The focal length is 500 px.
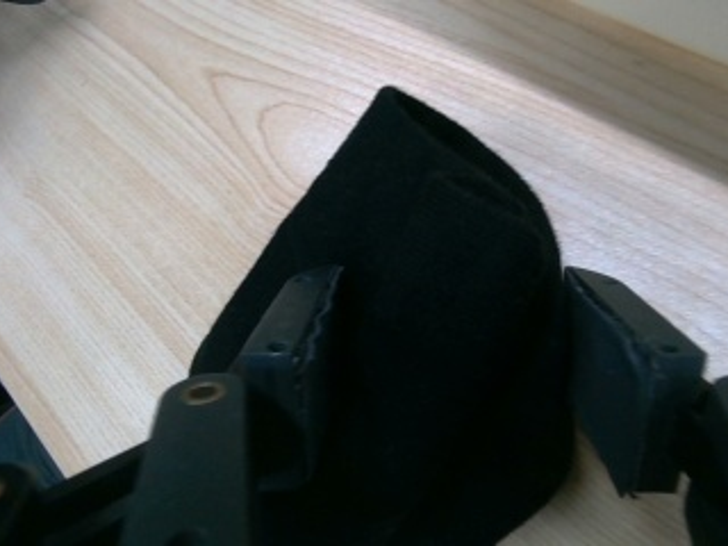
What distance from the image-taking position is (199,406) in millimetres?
65

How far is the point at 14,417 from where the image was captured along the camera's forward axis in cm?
26.9

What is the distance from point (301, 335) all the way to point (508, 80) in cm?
9.5

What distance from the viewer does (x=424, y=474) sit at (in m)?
0.086

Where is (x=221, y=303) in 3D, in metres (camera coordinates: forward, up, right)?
(0.151, -0.009, -0.042)

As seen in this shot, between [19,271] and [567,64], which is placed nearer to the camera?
[567,64]

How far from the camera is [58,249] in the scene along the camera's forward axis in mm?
185

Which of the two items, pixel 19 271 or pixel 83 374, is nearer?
pixel 83 374

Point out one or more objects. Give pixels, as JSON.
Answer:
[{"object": "pouch", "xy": [428, 183]}]

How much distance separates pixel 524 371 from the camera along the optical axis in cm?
8.5

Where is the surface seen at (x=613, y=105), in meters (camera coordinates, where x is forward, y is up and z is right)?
(0.117, 0.041, 0.062)

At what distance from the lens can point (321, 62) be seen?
15.6cm

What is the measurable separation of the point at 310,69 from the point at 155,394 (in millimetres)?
110

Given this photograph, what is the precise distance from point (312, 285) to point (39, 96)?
18.3 centimetres

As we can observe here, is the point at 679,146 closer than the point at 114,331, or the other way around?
the point at 679,146

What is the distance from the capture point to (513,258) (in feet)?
0.265

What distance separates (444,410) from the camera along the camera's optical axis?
0.277ft

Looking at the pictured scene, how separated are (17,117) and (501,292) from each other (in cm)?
21.9
